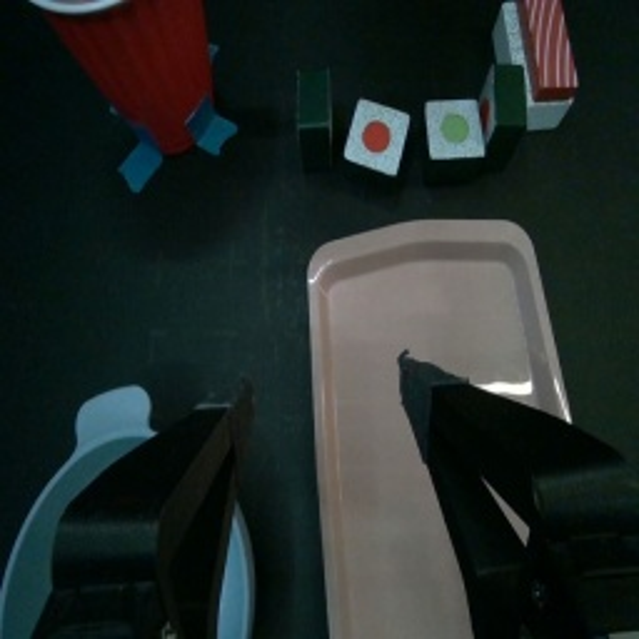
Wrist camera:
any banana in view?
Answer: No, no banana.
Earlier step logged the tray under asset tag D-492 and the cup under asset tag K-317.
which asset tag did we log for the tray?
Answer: D-492
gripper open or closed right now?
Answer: Open
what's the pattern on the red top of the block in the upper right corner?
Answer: It has thin, pale stripes.
the depth at pixel (x=273, y=270)? No need to be exact.
Answer: around 27 cm
Can you measure the red-dot block at (x=378, y=136) to the green-dot block at (x=453, y=126)? No need to be exact.
Answer: around 5 cm
